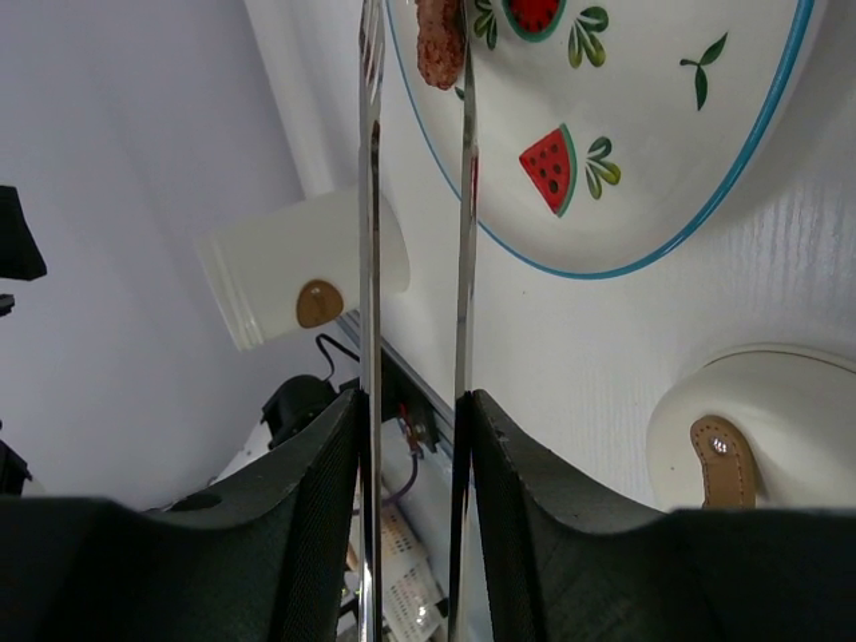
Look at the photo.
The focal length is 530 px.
What's the spacing between the jaw tips and the plate located at (625, 113)? Reply in plain English.
=> Around 11.1 centimetres to the plate located at (625, 113).
Is the tan strap located at (724, 451) sitting left or right of the fingertips? Reply in plain English.
=> The answer is right.
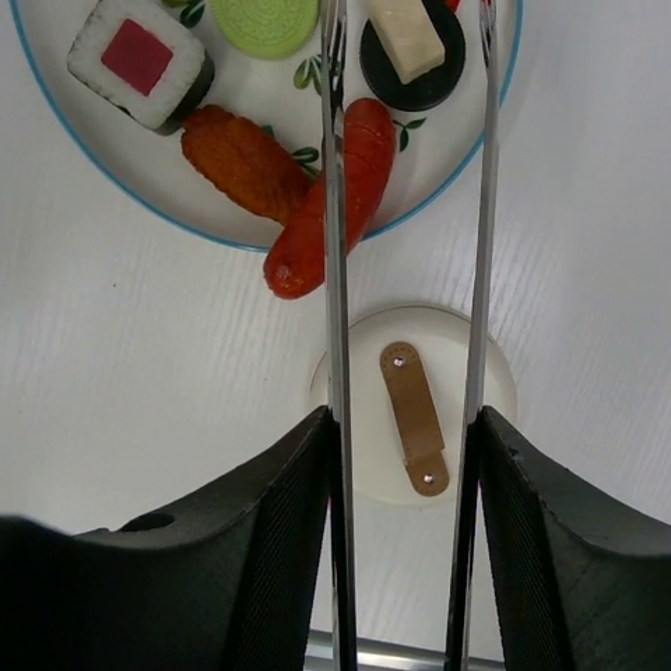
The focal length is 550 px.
What's the spacing between the jaw tips and the red sausage located at (294, 264)? Reply in plain English.
=> Around 9.8 centimetres to the red sausage located at (294, 264).
Is the green disc sitting left or right of the fingertips? Reply in plain English.
=> The answer is left.
